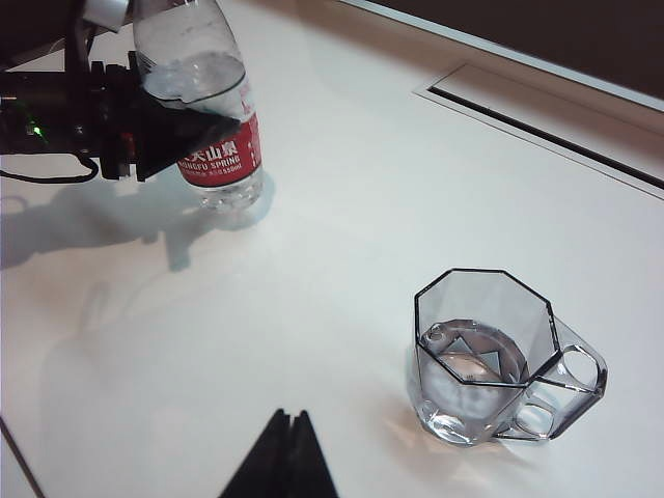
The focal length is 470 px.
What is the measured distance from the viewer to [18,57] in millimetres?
780

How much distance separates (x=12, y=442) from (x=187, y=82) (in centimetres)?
28.2

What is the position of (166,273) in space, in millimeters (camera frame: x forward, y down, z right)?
(434, 24, -157)

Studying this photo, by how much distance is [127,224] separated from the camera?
477mm

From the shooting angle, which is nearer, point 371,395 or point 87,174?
point 371,395

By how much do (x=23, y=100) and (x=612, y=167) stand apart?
538 millimetres

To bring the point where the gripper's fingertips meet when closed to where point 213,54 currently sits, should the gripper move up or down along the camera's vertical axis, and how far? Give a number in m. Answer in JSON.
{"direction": "up", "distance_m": 0.166}

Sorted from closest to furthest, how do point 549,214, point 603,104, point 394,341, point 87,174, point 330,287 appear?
point 394,341 < point 330,287 < point 549,214 < point 87,174 < point 603,104

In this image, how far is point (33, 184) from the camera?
0.525 m

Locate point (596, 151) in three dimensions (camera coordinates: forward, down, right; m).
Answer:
(0.529, -0.106, 0.288)

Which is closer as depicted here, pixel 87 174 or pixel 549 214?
pixel 549 214

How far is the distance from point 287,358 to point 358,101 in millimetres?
376

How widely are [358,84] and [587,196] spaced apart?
326 mm

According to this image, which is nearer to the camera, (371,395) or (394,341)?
(371,395)

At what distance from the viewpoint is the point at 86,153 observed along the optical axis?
328 millimetres

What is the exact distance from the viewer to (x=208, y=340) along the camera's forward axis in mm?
385

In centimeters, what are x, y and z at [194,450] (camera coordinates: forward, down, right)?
(32.8, 14.0, -9.9)

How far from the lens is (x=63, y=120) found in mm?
314

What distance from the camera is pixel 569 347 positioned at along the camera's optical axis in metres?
0.256

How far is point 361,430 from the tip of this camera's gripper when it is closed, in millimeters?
255

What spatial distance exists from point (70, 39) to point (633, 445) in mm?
448

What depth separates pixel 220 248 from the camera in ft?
1.485

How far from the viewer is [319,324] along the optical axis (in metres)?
0.392

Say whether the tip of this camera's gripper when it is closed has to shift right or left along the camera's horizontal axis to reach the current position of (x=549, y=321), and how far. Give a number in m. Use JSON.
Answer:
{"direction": "right", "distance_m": 0.129}

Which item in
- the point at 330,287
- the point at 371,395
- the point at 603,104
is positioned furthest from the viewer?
the point at 603,104

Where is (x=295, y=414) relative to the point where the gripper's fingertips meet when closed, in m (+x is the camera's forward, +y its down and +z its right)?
(0.247, 0.084, -0.022)

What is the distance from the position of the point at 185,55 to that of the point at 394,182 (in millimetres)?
262
